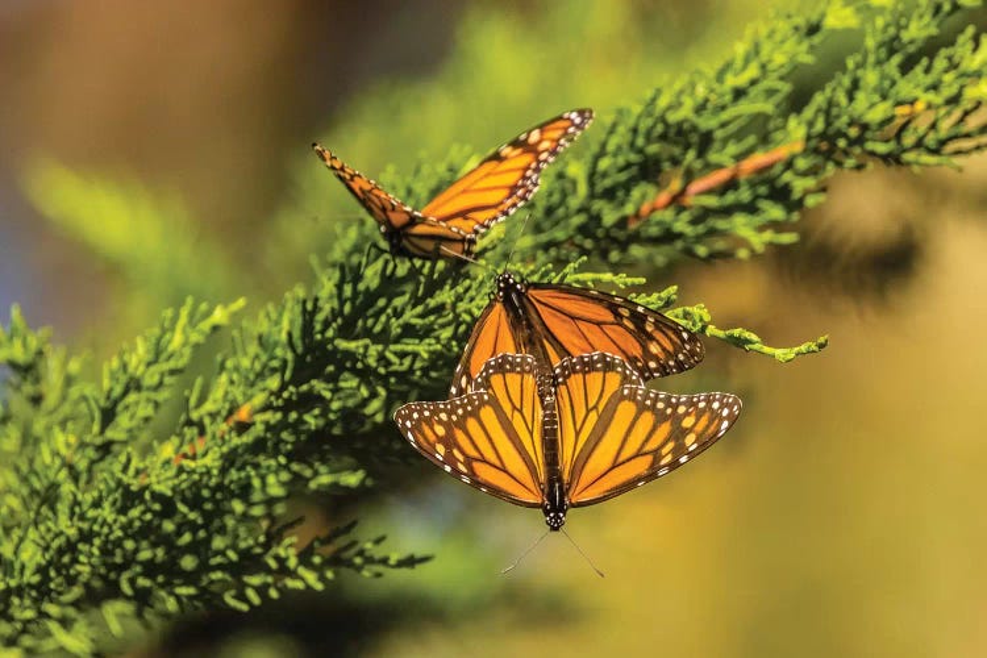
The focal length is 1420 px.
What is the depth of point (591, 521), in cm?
48.4
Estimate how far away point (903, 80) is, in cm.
39.2
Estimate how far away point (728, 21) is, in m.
0.473
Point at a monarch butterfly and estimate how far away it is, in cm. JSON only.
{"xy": [563, 432], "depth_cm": 38.3}
